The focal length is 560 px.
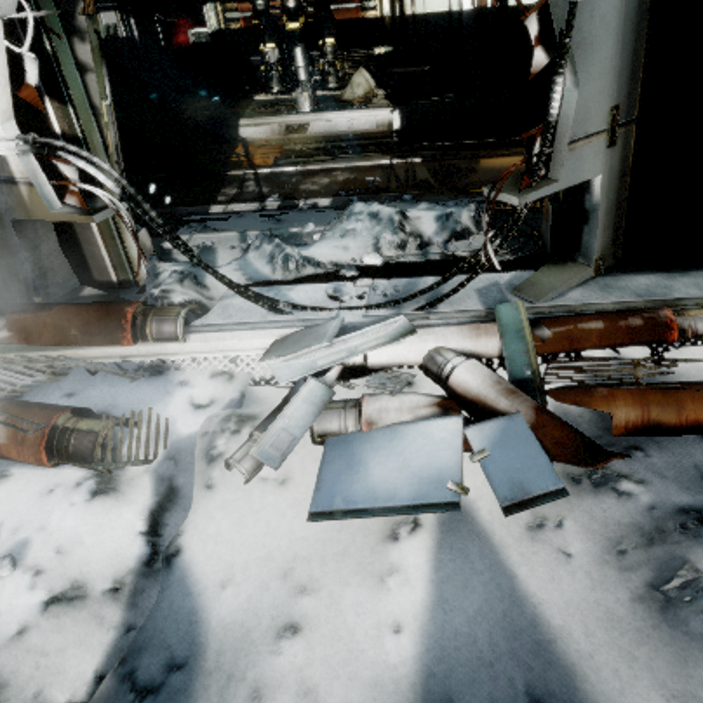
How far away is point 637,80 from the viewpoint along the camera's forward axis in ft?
10.8

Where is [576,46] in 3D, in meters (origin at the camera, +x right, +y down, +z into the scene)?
(1.28, -1.74, 2.85)

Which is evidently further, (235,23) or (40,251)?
(235,23)

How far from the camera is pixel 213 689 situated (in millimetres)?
2531

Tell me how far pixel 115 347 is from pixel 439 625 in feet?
9.47

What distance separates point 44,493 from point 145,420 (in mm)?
656

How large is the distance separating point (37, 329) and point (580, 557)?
3.81m

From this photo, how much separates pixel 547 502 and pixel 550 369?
991 mm

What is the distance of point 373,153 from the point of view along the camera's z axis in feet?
28.8

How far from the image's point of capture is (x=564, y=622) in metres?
2.41

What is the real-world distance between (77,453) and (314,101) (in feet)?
28.4

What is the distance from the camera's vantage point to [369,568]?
283 centimetres

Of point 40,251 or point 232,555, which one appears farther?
point 40,251

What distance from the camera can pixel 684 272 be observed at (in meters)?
3.86

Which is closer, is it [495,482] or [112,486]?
[495,482]

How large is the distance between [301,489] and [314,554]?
0.40m

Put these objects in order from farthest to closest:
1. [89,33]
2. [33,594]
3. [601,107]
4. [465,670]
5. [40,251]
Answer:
1. [40,251]
2. [89,33]
3. [601,107]
4. [33,594]
5. [465,670]

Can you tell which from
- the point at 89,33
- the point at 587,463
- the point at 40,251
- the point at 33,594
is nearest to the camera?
the point at 587,463

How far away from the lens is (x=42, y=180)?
151 inches

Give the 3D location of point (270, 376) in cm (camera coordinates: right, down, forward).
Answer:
(-54, 15, 403)

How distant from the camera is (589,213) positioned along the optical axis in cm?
374

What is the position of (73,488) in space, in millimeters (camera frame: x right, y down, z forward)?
(-1453, 696, 3271)

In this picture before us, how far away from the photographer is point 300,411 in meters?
3.28
